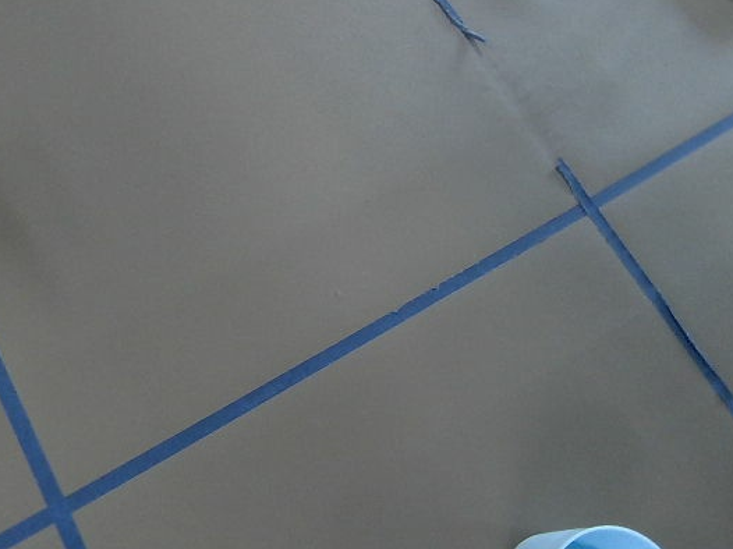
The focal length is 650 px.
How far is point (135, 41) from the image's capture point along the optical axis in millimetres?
464

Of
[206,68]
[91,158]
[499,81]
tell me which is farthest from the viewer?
[499,81]

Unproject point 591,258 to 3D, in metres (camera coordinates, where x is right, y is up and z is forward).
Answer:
(0.159, 0.011, 0.466)

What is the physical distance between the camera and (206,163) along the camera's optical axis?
44.5cm

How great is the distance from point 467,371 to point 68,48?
0.361m

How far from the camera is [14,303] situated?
0.398 meters

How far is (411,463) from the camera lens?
1.332ft

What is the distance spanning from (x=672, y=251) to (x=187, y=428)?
0.358 meters

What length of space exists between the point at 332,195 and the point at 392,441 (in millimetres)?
170

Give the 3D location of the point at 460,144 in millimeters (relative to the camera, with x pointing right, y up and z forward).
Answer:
(69, 96, 479)

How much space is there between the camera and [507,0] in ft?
1.722

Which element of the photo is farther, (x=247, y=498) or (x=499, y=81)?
(x=499, y=81)

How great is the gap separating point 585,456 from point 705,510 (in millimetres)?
84

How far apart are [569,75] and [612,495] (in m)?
0.309

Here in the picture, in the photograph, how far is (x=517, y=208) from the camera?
18.50 inches

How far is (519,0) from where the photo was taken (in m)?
0.527

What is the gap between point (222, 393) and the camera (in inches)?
15.79

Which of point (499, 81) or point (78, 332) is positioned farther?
point (499, 81)

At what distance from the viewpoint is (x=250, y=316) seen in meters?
0.418

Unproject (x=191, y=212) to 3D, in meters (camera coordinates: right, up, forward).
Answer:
(-0.118, 0.042, 0.433)

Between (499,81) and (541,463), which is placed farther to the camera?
(499,81)

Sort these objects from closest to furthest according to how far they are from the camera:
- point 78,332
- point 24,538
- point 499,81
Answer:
point 24,538 < point 78,332 < point 499,81

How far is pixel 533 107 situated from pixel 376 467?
29.0cm
